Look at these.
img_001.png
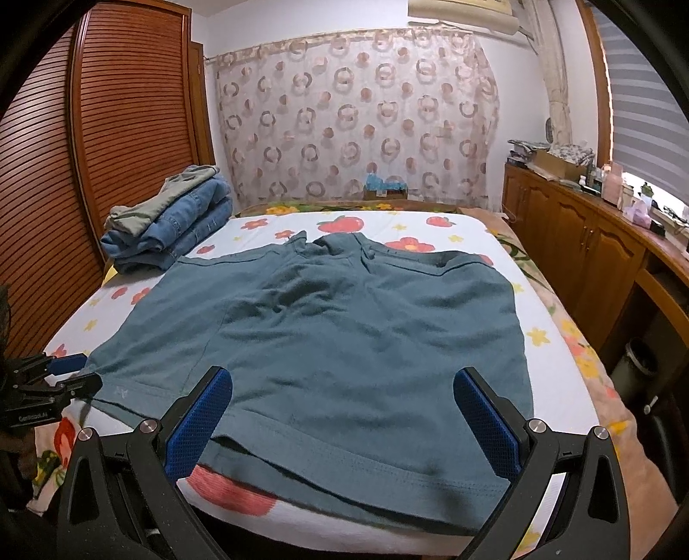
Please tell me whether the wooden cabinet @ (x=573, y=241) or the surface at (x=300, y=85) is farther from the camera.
surface at (x=300, y=85)
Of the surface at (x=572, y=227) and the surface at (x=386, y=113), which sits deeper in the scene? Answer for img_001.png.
surface at (x=386, y=113)
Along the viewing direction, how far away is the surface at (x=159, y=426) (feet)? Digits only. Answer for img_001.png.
0.2
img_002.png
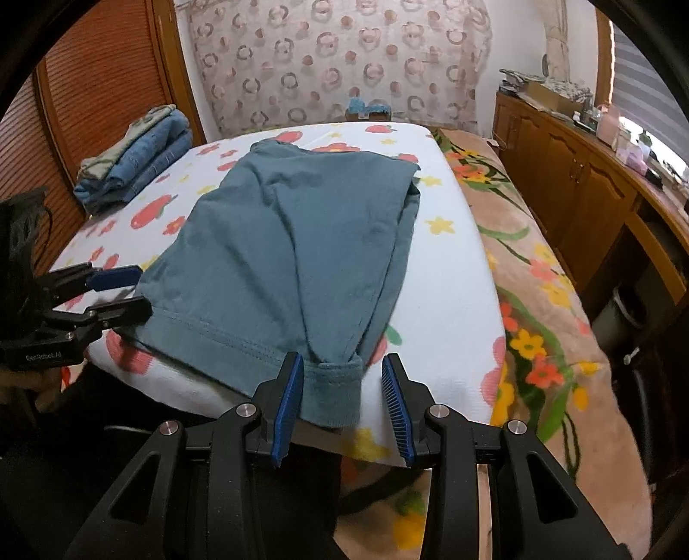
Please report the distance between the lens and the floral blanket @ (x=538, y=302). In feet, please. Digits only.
1.4
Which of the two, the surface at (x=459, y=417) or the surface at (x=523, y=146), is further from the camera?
surface at (x=523, y=146)
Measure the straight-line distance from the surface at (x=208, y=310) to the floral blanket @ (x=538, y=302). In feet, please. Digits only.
1.7
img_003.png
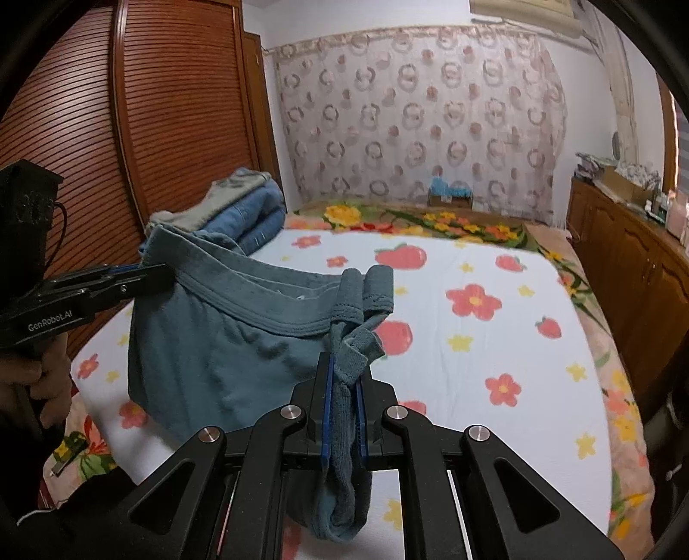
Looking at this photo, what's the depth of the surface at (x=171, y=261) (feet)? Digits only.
0.5
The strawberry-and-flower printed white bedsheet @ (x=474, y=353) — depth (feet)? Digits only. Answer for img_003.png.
0.7
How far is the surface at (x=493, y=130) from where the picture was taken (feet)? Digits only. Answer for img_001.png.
5.3
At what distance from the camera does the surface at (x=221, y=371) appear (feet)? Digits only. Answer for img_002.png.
0.4
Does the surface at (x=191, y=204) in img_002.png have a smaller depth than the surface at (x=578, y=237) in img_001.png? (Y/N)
Y
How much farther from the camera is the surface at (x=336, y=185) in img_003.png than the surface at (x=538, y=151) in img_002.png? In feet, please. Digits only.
2.9
